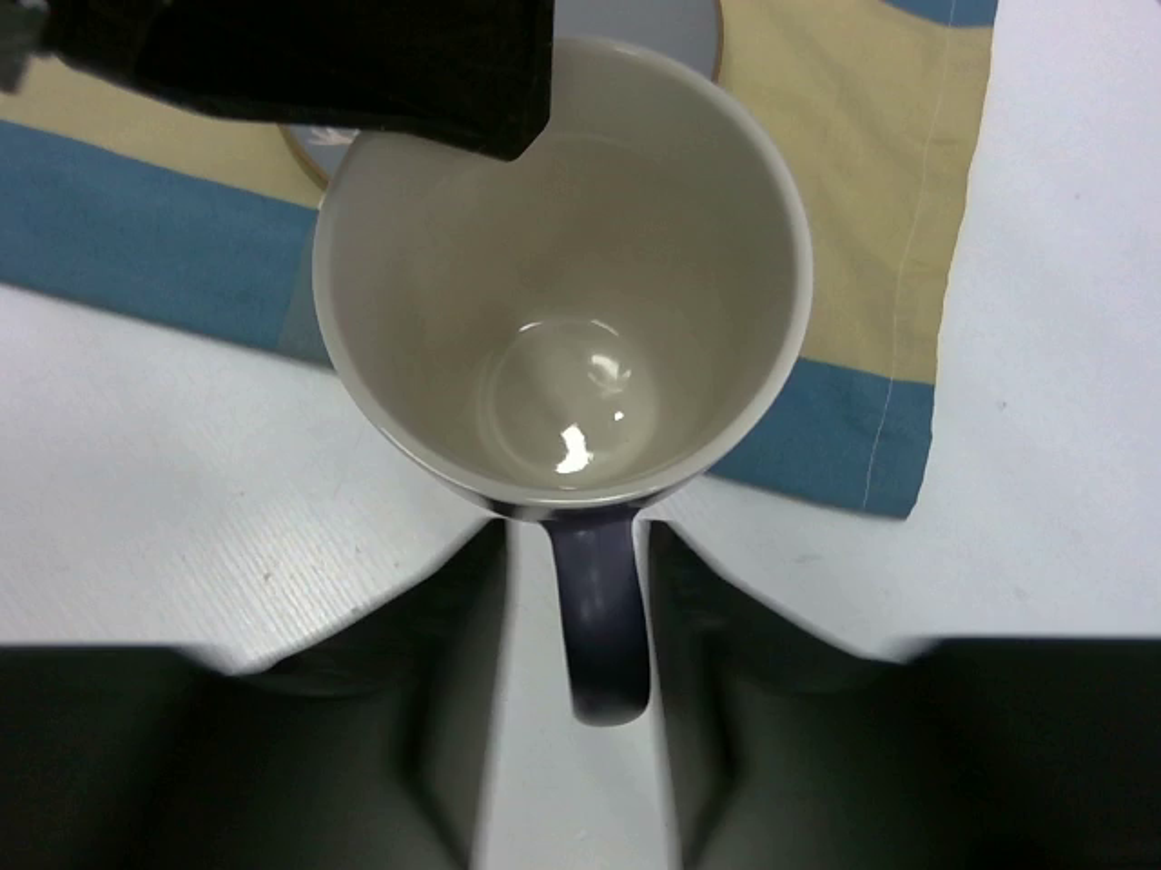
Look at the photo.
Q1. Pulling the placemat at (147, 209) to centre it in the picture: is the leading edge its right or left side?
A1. right

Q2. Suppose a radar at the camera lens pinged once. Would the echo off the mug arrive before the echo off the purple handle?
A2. no

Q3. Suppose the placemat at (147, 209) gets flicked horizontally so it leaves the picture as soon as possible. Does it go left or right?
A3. left

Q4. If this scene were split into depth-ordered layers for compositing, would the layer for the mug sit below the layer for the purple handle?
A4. yes

